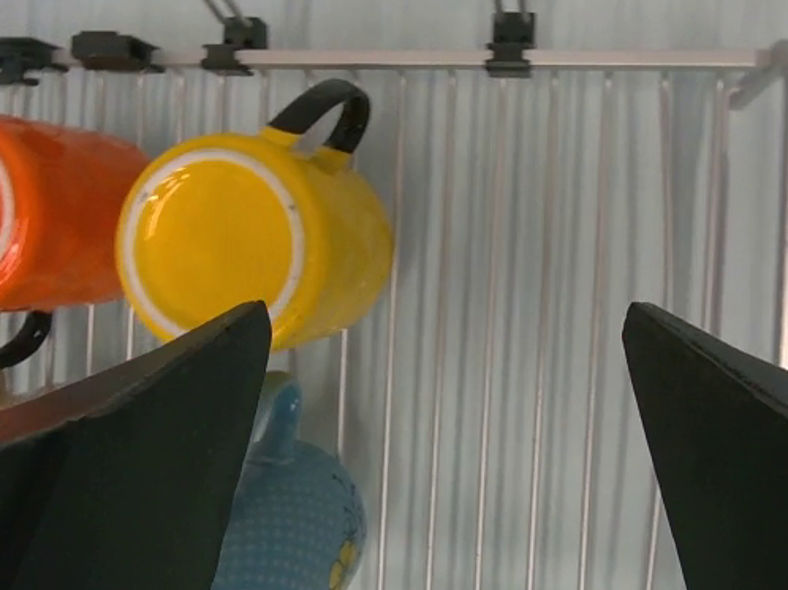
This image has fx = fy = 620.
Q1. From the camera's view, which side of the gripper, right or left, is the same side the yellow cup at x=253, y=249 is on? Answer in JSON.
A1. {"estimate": "left"}

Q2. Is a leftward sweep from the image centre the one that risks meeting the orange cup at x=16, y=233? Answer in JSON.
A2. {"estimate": "yes"}

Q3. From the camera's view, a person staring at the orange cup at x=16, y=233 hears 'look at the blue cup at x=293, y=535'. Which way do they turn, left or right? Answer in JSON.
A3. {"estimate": "right"}

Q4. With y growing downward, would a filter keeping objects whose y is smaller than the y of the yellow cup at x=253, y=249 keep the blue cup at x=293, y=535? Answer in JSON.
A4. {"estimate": "no"}

